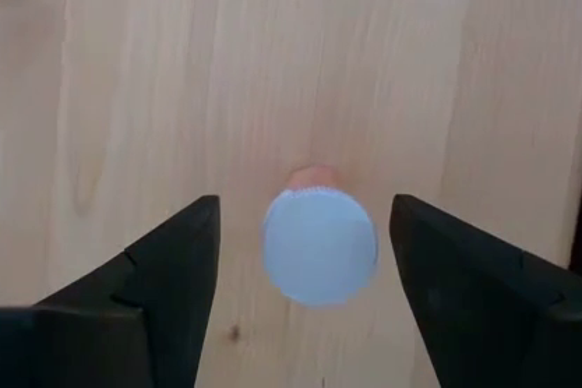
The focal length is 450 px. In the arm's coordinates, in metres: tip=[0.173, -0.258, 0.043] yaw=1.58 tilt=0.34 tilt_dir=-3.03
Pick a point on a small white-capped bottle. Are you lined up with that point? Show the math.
Small white-capped bottle: at (320, 244)
Where the gripper would land: (303, 220)
Error right in the picture ≈ 0.003 m
Error up in the picture ≈ -0.004 m
Picture right, in the arm's axes = (cos(yaw), sin(yaw)) = (cos(1.58), sin(1.58)) = (-0.009, 1.000)
Picture up, in the arm's axes = (-sin(yaw), cos(yaw)) = (-1.000, -0.009)
Move = error right · picture right + error up · picture up = 0.003 · (-0.009, 1.000) + (-0.004) · (-1.000, -0.009) = (0.004, 0.003) m
Target = tip + move = (0.173, -0.258) + (0.004, 0.003) = (0.177, -0.255) m
Length of the move = √(0.004² + 0.003²) = 0.005 m
Lined up (within 0.02 m)? 0.005 < 0.02, so yes
